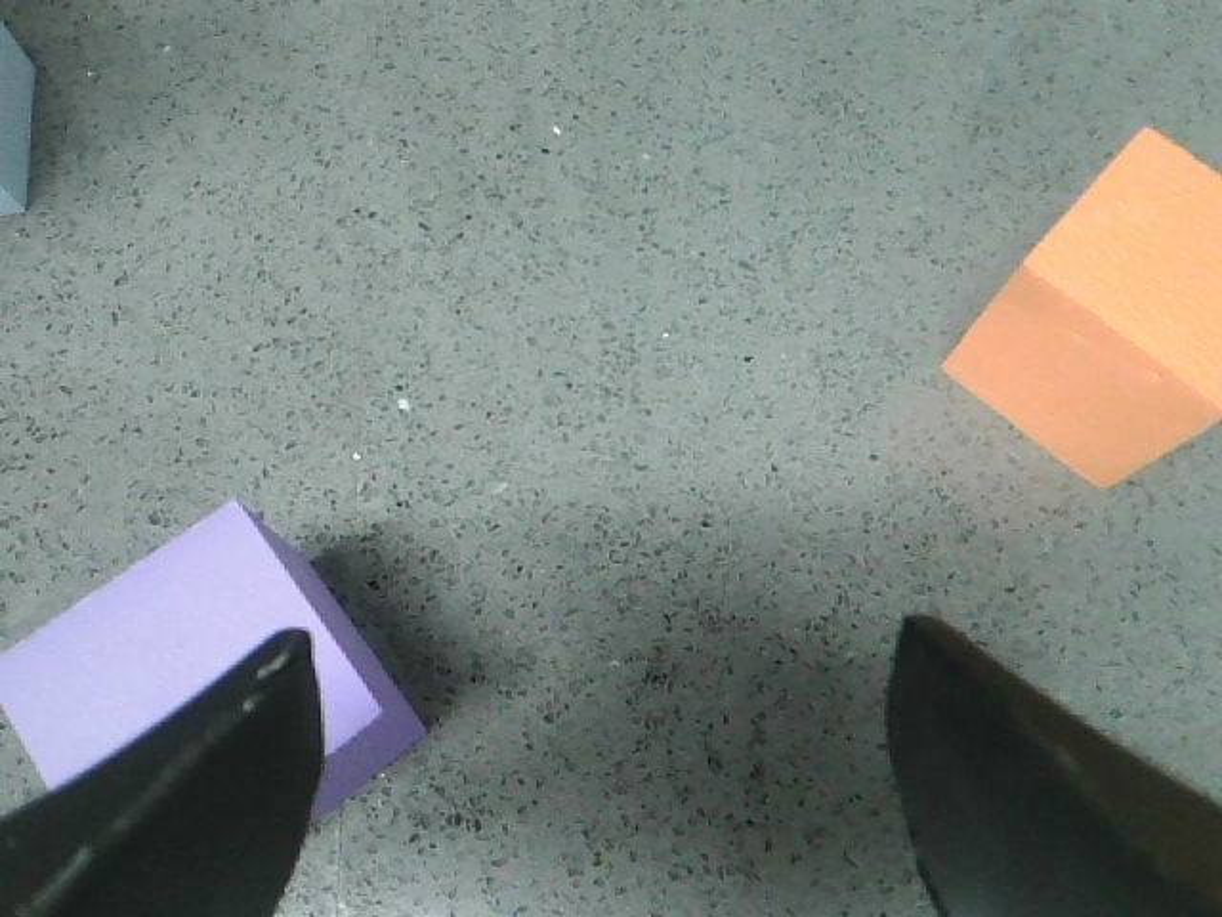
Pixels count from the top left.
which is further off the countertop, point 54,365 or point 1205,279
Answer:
point 1205,279
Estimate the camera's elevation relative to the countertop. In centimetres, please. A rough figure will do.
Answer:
about 27 cm
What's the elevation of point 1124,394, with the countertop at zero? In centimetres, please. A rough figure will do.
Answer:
about 4 cm
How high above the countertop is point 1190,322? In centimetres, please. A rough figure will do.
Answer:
about 6 cm
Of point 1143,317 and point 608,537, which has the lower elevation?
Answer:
point 608,537
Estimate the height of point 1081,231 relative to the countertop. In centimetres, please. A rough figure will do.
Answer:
about 6 cm
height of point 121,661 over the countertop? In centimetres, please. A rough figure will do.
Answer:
about 6 cm
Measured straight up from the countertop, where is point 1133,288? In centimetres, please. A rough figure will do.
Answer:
about 6 cm
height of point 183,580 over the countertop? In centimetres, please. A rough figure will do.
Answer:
about 6 cm
